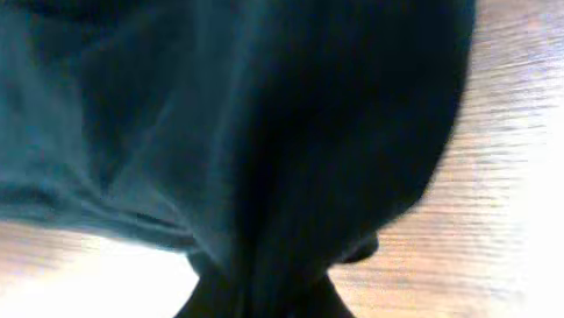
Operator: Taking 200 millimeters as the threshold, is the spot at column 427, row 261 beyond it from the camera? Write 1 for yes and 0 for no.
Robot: 0
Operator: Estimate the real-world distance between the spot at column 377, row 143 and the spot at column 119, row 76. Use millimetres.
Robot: Around 94 millimeters.
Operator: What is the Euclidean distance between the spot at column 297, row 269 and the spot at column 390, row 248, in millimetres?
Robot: Around 74 millimeters.
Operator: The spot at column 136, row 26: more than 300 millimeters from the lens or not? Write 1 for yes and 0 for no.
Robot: 0
